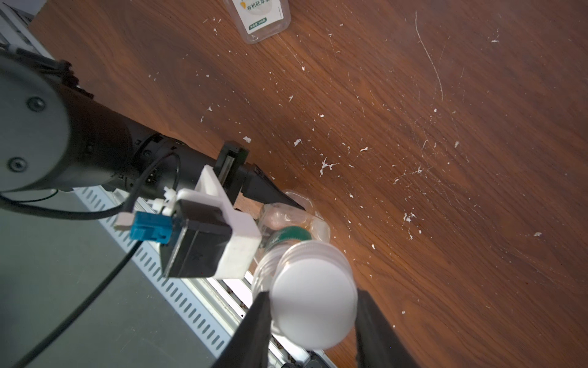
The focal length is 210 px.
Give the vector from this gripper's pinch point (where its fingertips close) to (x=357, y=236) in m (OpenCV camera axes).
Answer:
(0.083, 0.023, 0.225)

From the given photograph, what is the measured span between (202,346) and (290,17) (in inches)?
19.72

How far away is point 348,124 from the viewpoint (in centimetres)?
33.1

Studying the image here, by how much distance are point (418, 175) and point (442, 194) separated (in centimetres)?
4.4

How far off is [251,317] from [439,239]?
12.97 inches

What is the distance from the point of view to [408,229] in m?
0.316

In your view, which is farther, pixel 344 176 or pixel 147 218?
pixel 344 176

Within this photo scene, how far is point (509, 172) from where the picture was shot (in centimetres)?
31.4

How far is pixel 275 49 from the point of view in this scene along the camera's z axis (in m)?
0.343

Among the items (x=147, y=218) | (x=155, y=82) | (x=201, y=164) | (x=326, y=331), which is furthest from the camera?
(x=155, y=82)

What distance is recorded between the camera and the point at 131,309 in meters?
0.330

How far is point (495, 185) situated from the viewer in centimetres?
31.4

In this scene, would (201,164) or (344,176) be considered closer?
(201,164)

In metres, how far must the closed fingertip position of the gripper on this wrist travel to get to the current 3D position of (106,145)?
0.175

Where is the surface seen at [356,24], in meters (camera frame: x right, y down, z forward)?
(0.085, -0.249, 0.341)

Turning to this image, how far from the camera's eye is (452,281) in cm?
30.9

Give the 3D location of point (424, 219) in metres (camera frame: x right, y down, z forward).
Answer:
(0.184, 0.048, 0.316)

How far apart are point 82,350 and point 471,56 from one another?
76.1cm

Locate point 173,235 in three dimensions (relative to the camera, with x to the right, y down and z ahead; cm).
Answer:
(-8.1, 2.9, 12.7)

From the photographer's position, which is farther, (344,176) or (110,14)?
(110,14)

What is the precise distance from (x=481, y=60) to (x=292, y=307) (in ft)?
1.461

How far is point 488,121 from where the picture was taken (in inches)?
12.68

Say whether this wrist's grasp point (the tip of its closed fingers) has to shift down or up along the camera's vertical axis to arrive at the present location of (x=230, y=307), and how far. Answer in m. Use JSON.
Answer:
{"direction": "down", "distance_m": 0.128}

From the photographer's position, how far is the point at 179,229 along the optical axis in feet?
0.406

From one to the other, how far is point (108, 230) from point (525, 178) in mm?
666

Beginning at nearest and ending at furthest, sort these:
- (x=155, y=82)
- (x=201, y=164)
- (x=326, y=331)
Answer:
(x=326, y=331) < (x=201, y=164) < (x=155, y=82)

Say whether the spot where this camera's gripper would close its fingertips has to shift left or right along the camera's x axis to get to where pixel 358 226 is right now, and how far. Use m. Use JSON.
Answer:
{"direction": "right", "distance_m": 0.084}
